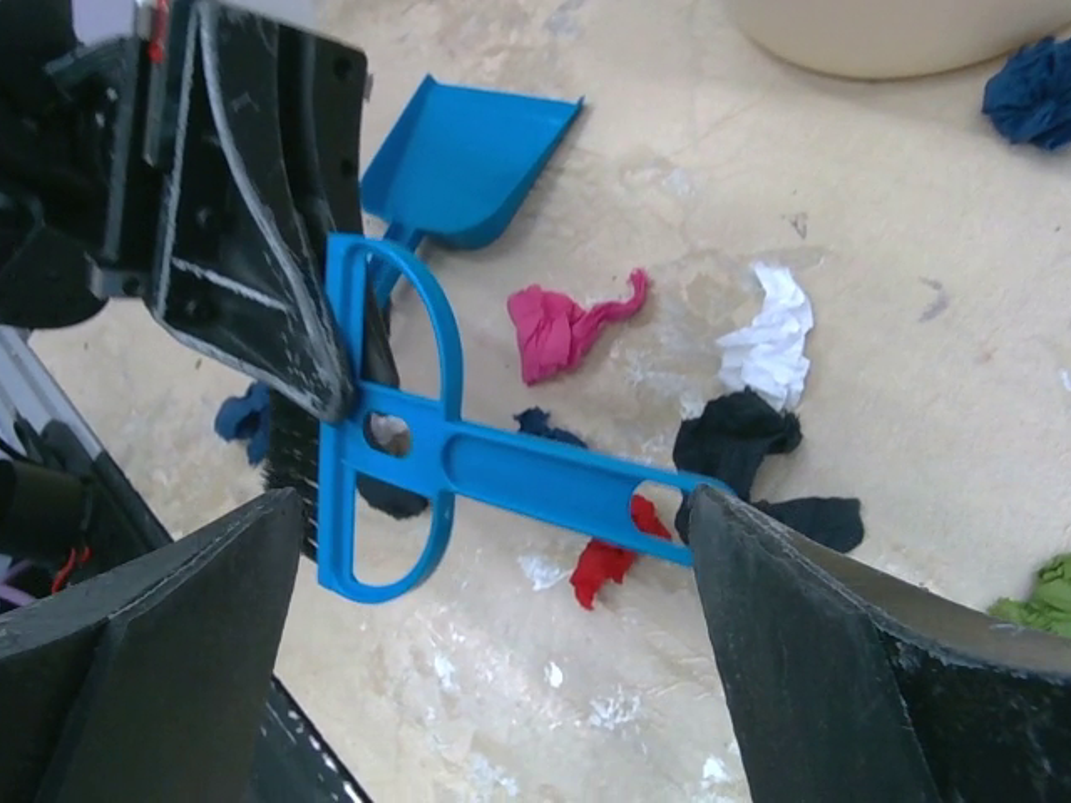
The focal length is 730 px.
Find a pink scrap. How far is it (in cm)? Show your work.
Pixel: (559, 327)
Edges: (517, 338), (637, 312)
Size in the image = √((637 − 517)² + (338 − 312)²) = 123 px
Real size ≈ 6.1 cm
Depth = focal length × real size / size in the image = 730 × 6.1 / 123 = 36.2 cm
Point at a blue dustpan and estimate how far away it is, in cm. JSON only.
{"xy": [471, 143], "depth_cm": 45.8}
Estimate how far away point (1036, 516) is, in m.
0.262
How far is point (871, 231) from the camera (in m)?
0.324
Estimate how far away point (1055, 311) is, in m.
0.279
